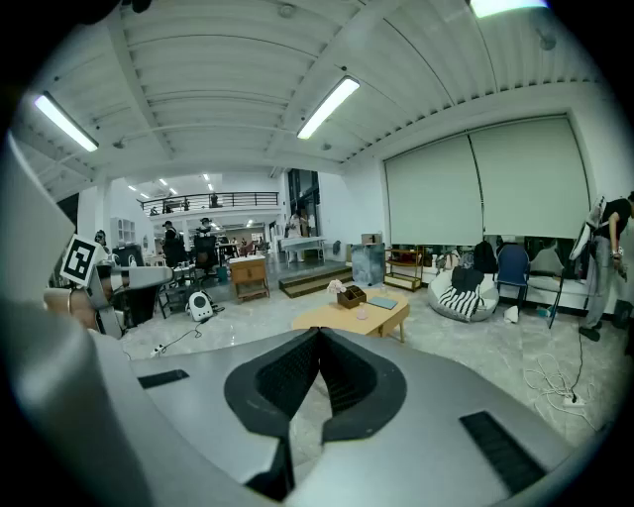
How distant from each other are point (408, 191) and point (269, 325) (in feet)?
10.928

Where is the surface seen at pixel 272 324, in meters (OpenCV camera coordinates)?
(-0.602, 0.915, 1.801)

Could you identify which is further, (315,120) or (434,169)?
(434,169)

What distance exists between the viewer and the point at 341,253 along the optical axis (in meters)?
4.157

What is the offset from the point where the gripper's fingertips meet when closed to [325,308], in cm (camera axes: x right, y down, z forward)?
(6.0, 39.6, 109.0)

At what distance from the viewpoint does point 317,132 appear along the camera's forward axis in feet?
7.468

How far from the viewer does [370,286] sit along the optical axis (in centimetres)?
281.4

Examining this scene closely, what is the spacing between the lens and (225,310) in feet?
7.213

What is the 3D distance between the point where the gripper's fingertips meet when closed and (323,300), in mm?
2434

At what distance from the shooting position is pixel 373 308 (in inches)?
43.32

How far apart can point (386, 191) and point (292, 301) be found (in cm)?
295.9

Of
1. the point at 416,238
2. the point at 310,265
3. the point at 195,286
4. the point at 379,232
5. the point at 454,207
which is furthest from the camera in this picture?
the point at 310,265

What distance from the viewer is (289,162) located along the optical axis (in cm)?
298.3

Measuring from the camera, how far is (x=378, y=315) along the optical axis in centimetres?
99.8

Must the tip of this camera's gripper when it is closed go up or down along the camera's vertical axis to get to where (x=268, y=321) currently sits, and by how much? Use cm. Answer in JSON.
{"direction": "down", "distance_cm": 85.9}

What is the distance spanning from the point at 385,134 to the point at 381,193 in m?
1.223

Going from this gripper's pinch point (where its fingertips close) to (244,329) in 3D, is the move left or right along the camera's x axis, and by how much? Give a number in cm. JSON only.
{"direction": "left", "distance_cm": 95.5}

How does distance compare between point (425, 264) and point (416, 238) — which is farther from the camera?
point (416, 238)

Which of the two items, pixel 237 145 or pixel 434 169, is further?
pixel 237 145

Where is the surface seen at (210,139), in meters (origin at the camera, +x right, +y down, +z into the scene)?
(-1.886, -2.010, 1.860)

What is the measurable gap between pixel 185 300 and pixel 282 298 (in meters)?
1.752

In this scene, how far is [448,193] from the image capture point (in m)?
1.942

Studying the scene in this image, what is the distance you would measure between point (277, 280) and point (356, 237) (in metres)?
2.211

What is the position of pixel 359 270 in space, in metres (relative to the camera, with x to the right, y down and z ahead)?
(0.839, 0.344, 3.047)

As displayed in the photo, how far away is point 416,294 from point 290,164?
3.582 metres

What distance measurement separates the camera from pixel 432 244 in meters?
2.333

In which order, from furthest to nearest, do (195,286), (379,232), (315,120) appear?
(379,232)
(195,286)
(315,120)
